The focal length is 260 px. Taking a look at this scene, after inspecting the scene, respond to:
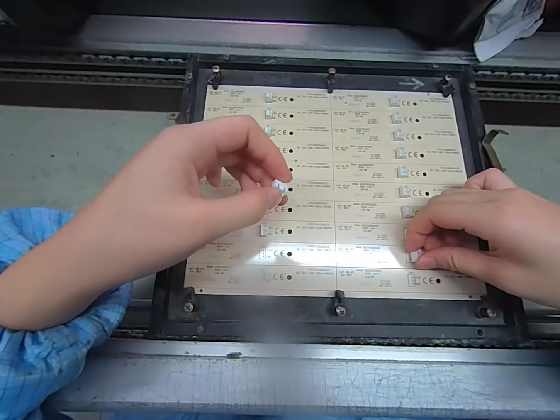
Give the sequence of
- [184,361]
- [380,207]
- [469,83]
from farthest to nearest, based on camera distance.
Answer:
[469,83]
[380,207]
[184,361]

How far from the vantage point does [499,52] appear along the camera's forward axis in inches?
10.83

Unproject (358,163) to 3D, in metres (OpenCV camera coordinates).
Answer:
(0.077, -0.046, 0.251)

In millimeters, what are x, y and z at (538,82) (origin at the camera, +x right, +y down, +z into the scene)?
(293, -145, 290)

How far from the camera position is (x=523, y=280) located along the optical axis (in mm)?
160

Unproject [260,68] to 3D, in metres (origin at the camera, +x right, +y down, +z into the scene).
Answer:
(-0.021, -0.151, 0.272)

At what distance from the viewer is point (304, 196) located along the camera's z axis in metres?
0.240

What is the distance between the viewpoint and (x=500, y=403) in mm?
192

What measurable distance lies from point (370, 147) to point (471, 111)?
0.111 metres

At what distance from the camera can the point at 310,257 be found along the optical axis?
22.7 centimetres

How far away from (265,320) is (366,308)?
0.281ft

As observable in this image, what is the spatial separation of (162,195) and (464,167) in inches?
10.77

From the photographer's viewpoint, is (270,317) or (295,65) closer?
(270,317)

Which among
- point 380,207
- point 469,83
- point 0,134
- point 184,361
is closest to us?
point 184,361

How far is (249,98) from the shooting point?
0.267 metres

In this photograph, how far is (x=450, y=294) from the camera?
22.1 centimetres

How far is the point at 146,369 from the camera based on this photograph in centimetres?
19.0

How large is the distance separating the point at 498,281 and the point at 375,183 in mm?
117

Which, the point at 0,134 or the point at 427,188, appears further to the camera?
the point at 0,134

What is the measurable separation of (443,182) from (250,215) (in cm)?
20.7

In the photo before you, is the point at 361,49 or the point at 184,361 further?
the point at 361,49

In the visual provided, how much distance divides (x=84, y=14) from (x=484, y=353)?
1.627 ft

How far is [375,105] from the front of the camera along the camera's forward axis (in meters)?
0.268
